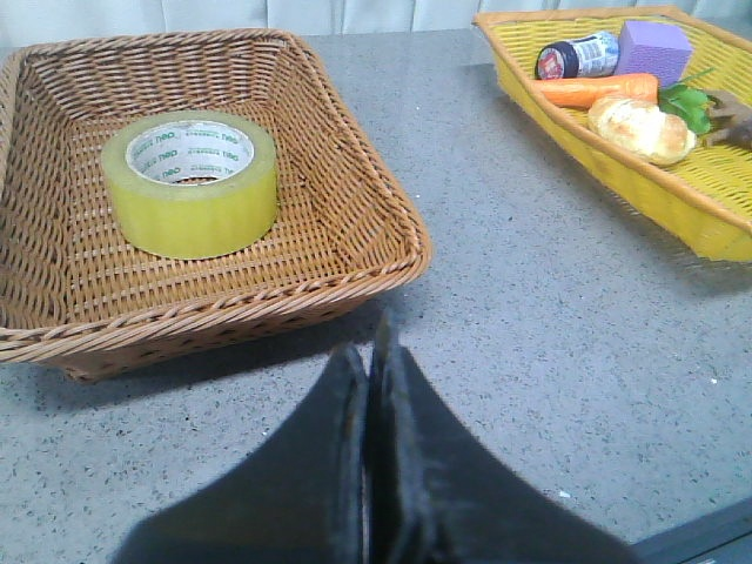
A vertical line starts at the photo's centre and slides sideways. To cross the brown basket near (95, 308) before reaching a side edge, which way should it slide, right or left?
left
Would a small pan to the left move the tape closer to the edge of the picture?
no
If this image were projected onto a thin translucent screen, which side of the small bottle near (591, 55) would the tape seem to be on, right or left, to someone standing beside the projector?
left
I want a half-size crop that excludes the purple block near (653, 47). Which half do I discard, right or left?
right
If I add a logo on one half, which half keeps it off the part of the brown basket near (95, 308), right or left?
right
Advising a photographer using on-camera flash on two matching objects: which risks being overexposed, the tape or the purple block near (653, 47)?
the tape
